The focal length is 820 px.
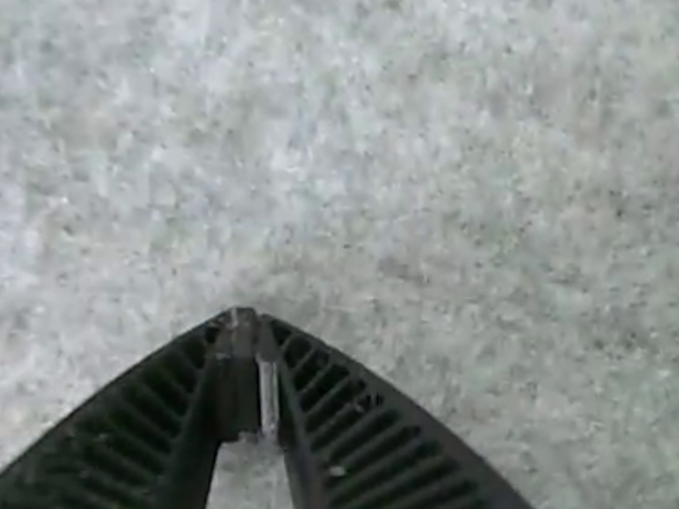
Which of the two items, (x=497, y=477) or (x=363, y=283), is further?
(x=363, y=283)

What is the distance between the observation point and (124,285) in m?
0.125

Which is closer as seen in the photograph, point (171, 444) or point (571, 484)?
point (171, 444)

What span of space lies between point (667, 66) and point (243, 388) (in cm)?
8.3

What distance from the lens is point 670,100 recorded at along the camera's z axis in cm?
13.2

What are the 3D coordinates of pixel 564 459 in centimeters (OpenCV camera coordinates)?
(3.6, 3.2, 13.6)

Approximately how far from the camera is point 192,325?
12.7 cm

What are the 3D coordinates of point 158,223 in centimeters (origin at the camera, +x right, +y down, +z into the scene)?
(-2.8, -0.5, 12.5)

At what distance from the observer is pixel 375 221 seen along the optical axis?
129 mm

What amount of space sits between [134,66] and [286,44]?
0.077 feet

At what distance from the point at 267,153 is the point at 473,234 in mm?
35

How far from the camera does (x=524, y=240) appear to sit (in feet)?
0.433

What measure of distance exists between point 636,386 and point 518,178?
0.038 meters

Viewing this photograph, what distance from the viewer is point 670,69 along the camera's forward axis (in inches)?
5.19

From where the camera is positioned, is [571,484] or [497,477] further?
[571,484]

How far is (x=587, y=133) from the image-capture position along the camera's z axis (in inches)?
5.17

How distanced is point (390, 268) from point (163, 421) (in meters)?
0.045

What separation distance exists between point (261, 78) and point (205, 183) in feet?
0.060

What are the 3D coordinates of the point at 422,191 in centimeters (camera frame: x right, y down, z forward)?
(1.3, -1.0, 12.9)

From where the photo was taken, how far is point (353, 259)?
0.129 meters

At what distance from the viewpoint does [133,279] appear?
4.94 inches
